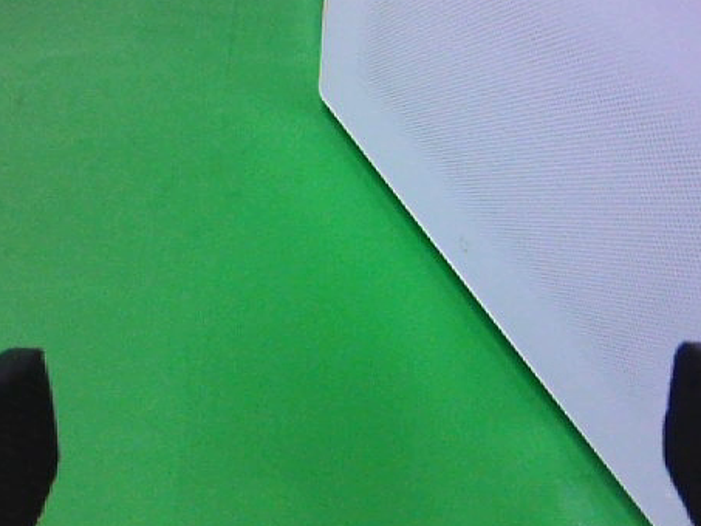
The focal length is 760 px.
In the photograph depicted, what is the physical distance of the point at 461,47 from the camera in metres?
0.338

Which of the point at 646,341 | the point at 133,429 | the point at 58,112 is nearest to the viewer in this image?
the point at 646,341

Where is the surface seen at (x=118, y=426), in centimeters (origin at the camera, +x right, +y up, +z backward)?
(-11.1, -7.7, -37.7)

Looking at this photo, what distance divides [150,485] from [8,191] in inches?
8.44

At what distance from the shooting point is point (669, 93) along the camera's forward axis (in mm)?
244

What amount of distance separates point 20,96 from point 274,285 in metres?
0.240

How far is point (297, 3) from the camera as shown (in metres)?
0.599

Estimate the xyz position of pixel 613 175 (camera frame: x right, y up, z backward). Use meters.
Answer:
(0.098, 0.033, -0.282)

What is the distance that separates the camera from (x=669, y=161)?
25.6cm

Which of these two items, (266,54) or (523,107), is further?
(266,54)

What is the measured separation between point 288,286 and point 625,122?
219 millimetres

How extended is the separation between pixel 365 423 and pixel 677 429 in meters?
0.269

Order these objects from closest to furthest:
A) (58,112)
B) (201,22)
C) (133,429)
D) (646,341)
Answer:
(646,341) → (133,429) → (58,112) → (201,22)

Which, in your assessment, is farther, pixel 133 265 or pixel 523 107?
pixel 133 265

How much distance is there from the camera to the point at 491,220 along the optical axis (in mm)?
371

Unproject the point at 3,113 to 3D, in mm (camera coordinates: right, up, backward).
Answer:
(-231, 100, -511)

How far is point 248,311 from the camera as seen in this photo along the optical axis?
41.9 cm

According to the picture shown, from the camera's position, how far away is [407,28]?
0.372 metres

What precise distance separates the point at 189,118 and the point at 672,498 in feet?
1.191

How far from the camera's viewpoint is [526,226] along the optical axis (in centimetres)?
34.6

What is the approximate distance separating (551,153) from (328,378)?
6.43 inches

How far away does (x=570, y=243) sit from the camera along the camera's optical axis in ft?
1.056

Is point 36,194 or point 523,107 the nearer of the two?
point 523,107
